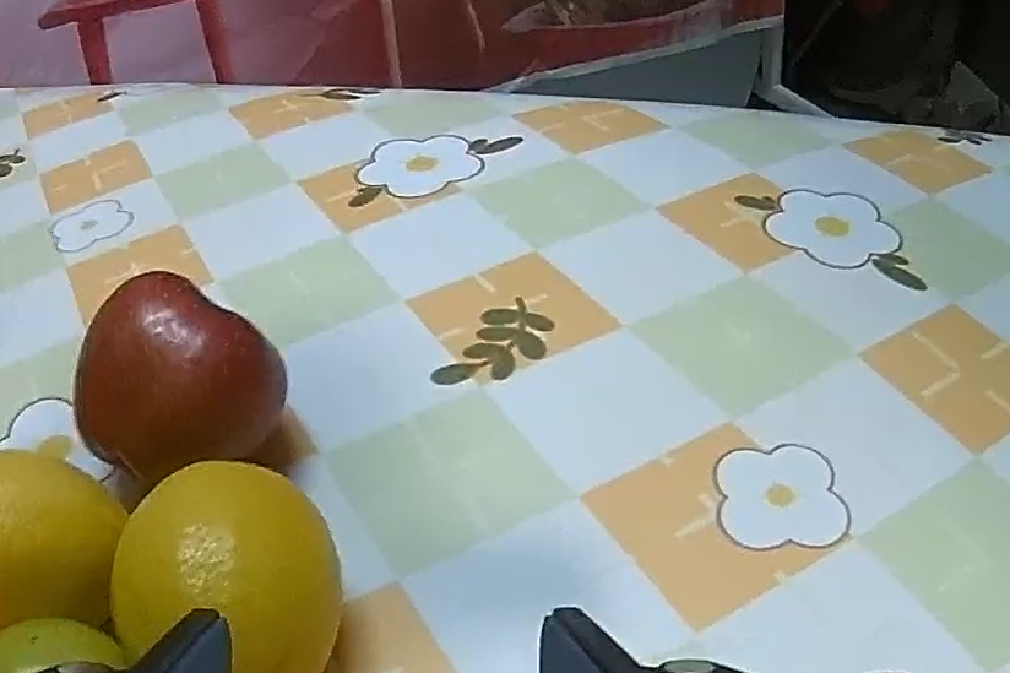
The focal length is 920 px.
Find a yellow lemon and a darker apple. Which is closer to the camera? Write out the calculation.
Yellow lemon: at (227, 570), depth ≈ 19.1 cm
Darker apple: at (178, 374), depth ≈ 24.1 cm
Compare the depths: 19.1 < 24.1
Closer: yellow lemon
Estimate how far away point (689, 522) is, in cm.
23.7
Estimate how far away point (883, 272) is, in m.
0.298
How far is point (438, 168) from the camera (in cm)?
39.2
